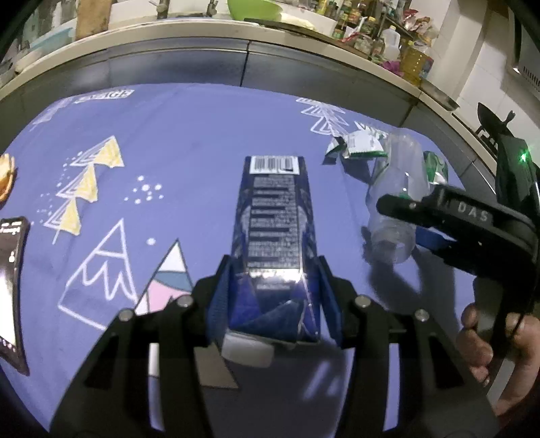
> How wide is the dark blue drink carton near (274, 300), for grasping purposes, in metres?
0.044
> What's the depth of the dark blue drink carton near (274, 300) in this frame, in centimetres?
8.9
